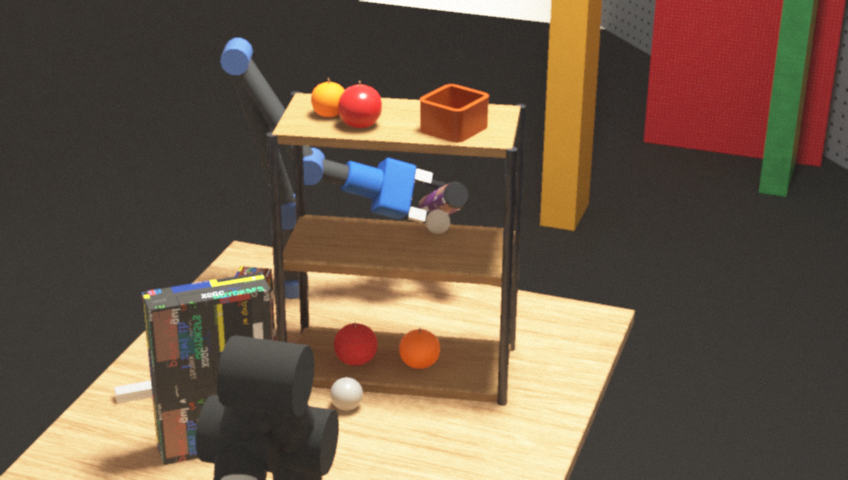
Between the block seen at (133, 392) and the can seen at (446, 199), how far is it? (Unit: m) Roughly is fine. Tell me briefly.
Around 0.7 m, point to point.

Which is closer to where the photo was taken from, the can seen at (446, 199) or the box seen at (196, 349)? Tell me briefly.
The box is in front.

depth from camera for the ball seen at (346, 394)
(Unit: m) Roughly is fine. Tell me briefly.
It's about 2.4 m away.

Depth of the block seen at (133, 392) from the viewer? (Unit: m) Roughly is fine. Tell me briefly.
Roughly 2.5 m from the viewpoint.

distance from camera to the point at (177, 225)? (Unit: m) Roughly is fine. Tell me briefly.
5.0 m, roughly.

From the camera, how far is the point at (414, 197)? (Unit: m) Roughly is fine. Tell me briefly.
5.2 m, roughly.

